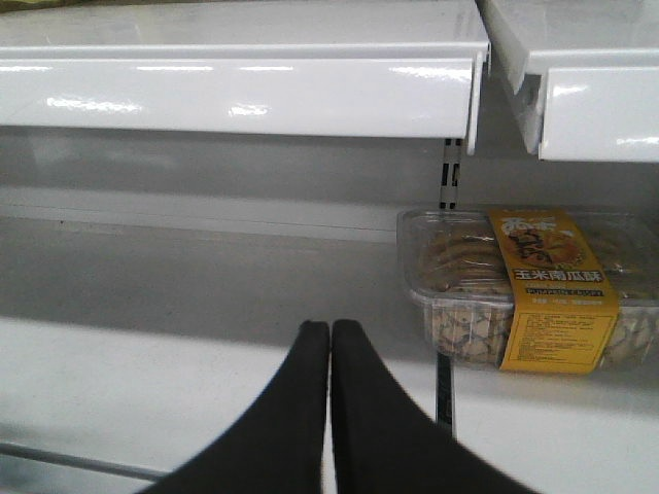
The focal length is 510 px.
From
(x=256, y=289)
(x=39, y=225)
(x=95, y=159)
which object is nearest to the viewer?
(x=256, y=289)

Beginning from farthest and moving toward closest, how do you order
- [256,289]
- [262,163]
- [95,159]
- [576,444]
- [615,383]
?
1. [95,159]
2. [262,163]
3. [256,289]
4. [615,383]
5. [576,444]

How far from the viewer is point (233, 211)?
672mm

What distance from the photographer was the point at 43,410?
0.442 meters

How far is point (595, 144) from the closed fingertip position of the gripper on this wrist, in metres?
0.111

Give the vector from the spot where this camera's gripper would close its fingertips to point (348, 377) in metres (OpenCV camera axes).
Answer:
(0.003, -0.004, -0.030)

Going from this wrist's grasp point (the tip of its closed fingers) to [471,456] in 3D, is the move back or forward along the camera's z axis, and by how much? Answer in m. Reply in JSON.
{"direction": "back", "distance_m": 0.052}

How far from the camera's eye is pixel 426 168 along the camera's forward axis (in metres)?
0.583

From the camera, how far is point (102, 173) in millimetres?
690

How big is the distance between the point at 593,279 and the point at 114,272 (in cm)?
52.3

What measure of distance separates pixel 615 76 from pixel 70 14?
0.365 m

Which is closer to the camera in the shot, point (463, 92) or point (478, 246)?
point (463, 92)

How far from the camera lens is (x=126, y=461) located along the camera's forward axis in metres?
0.394

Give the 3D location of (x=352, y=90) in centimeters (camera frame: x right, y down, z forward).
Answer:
(0.9, -6.1, 21.8)

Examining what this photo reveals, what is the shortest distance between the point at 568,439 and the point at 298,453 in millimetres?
386

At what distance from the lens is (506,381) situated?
1.434 ft

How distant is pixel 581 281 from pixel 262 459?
396 millimetres

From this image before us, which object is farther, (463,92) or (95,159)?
(95,159)

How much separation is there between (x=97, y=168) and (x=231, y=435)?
696mm

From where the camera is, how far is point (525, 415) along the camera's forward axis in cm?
40.6

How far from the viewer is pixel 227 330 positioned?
51.5cm

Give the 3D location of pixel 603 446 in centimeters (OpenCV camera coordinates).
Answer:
(19.9, 15.7, 37.8)

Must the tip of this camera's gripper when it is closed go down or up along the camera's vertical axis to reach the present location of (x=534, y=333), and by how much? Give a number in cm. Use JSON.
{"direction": "down", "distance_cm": 5.0}

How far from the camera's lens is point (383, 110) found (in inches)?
8.51

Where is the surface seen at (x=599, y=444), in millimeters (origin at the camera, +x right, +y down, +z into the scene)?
(196, 156, 380)

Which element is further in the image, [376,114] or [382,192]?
[382,192]

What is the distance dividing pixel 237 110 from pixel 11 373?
40.8 centimetres
